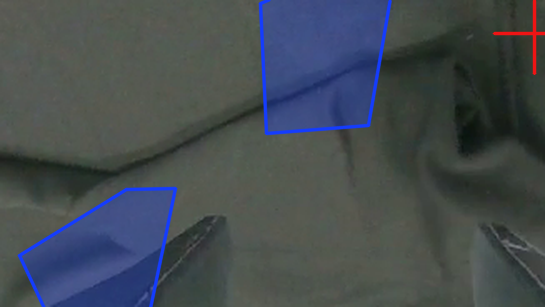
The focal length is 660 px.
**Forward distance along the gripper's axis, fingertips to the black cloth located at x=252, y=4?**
0.071 meters.

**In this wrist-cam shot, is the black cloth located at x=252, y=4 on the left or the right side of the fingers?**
Left.

